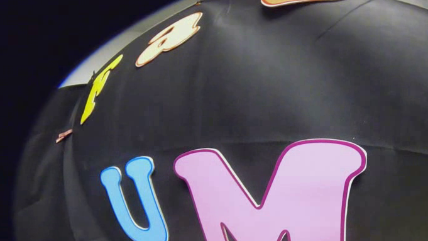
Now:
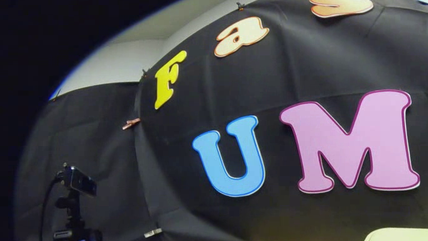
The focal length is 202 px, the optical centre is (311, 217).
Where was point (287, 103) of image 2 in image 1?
[187, 146]
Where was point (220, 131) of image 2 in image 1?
[121, 169]
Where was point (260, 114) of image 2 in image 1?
[158, 156]
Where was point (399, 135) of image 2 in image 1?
[334, 218]
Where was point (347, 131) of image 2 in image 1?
[258, 202]
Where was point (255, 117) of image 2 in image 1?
[151, 161]
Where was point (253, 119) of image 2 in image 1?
[149, 163]
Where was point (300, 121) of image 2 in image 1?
[197, 177]
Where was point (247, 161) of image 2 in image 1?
[148, 213]
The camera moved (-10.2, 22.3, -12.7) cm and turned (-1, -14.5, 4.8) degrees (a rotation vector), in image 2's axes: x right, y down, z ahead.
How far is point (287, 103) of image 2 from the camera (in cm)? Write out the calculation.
In image 1: (187, 146)
Lens distortion: too large to triangulate
Depth: about 49.0 cm
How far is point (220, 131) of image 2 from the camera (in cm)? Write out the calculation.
In image 1: (121, 169)
Lens distortion: too large to triangulate
Depth: about 58.5 cm
